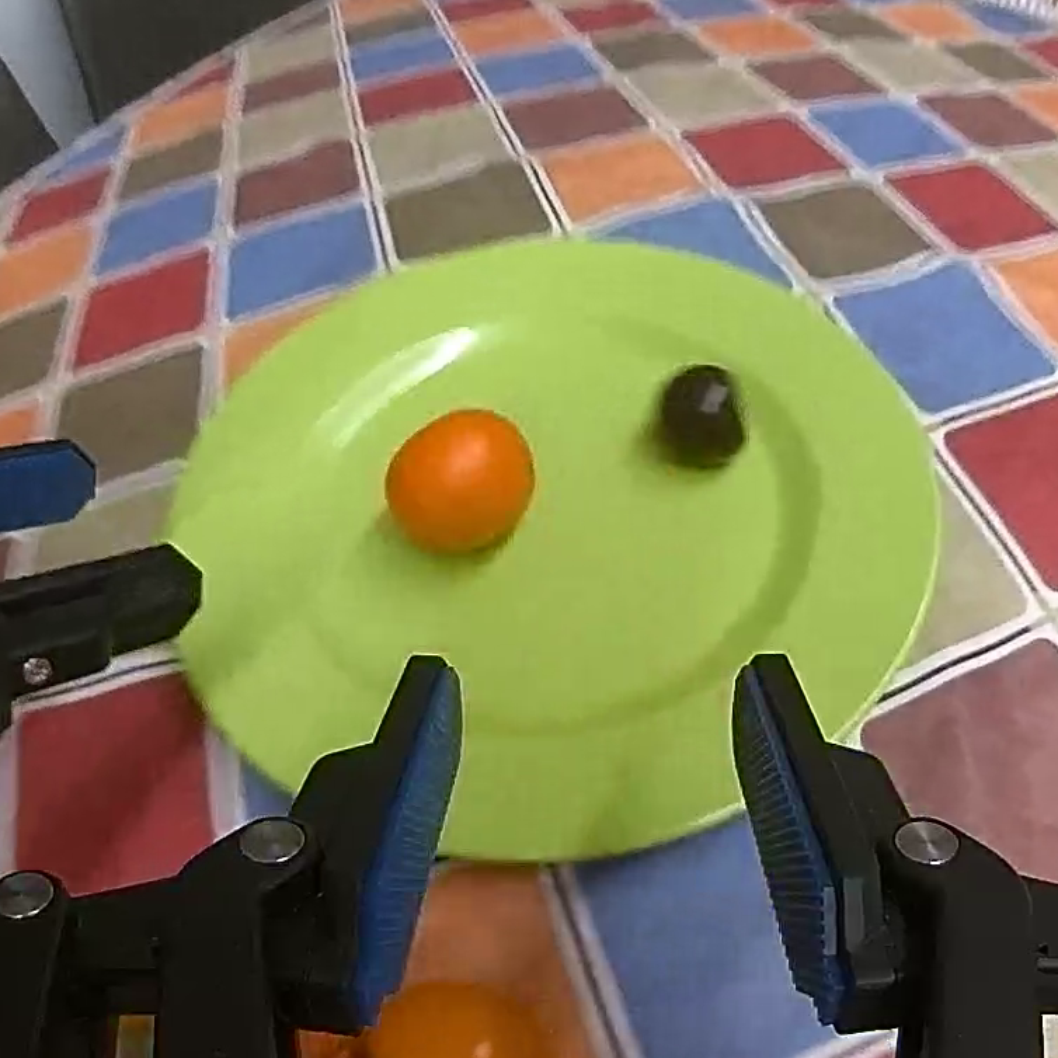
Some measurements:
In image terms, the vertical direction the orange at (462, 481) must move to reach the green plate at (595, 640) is down.
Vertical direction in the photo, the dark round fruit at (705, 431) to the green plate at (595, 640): down.
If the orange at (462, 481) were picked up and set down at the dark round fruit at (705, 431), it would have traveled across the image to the right.
